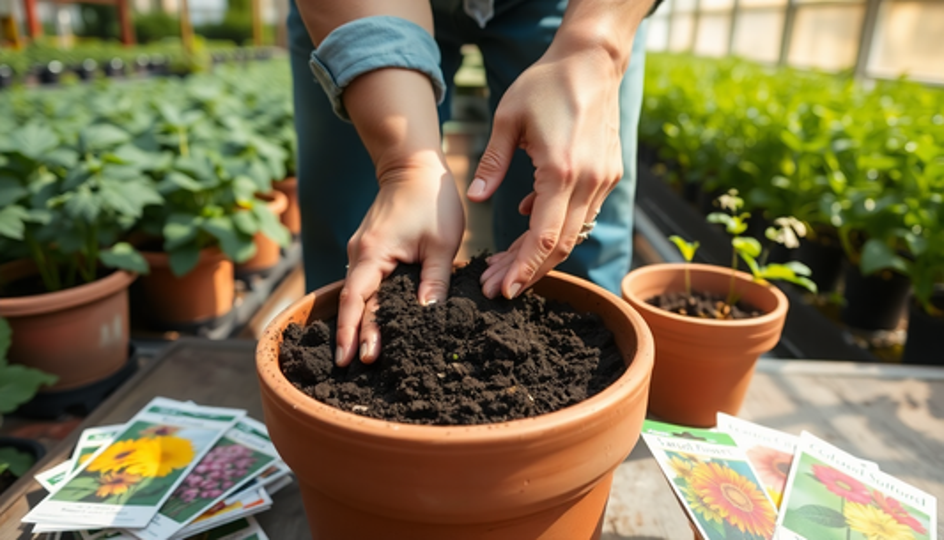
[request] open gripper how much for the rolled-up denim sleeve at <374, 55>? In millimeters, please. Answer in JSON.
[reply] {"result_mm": 113}
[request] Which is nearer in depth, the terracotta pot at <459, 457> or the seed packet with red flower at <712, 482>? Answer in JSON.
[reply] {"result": "terracotta pot"}
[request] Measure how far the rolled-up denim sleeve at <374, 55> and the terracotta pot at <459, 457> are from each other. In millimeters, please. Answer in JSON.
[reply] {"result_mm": 373}
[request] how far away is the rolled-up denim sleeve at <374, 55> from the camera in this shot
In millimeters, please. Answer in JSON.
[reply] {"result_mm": 669}
